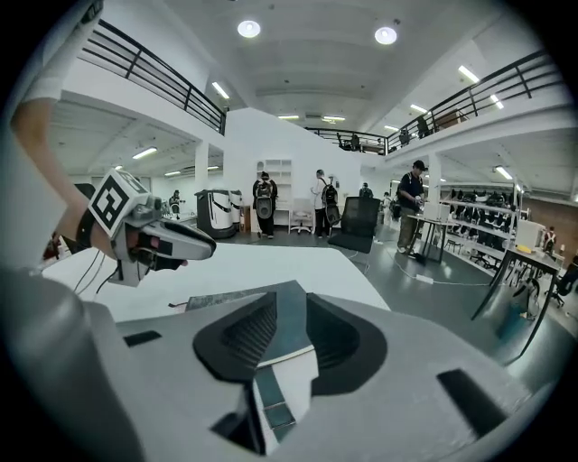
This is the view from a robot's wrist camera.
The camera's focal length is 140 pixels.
i need the depth for point [279, 134] approx. 3.26 m
i need the depth for point [261, 139] approx. 3.30 m
i need the depth for point [185, 290] approx. 0.24 m
i need the depth for point [399, 143] approx. 4.01 m
